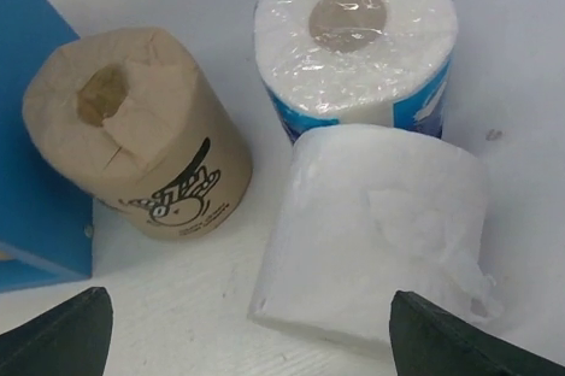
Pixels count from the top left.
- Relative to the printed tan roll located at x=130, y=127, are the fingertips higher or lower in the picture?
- In the picture, the fingertips appear lower than the printed tan roll located at x=130, y=127.
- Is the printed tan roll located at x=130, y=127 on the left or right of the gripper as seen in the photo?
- Left, no doubt.
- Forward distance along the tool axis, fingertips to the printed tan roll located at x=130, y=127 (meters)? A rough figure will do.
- 0.14 m in the pointing direction.
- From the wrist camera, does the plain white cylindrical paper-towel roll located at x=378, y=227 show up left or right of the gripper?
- Should be right.
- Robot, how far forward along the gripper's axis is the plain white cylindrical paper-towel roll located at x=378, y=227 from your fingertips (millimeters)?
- The plain white cylindrical paper-towel roll located at x=378, y=227: 71 mm.
